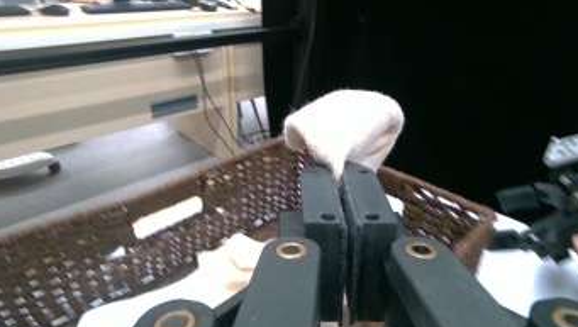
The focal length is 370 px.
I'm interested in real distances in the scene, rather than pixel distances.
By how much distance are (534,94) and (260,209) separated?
1.02m

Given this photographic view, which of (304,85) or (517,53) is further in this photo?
(304,85)

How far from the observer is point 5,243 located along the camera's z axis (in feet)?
0.97

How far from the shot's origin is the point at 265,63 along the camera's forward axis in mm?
1668

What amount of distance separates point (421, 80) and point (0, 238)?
135.1 centimetres

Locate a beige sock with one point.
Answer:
(348, 124)

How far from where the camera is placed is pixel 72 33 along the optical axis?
3.884 ft

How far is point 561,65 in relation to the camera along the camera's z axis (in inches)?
39.89

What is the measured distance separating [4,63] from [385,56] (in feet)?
4.08

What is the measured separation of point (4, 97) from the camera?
1.22 meters

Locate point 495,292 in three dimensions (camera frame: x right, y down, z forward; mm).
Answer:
(236, 147, 408)

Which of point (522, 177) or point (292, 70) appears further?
point (292, 70)

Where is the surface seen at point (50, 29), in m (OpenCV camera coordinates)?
(-0.735, -0.412, 1.148)

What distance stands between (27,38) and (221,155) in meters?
0.99

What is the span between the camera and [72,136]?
140.6 cm

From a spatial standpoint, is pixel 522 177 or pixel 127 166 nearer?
pixel 522 177

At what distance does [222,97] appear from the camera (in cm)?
175.3

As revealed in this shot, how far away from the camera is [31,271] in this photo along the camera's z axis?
317mm
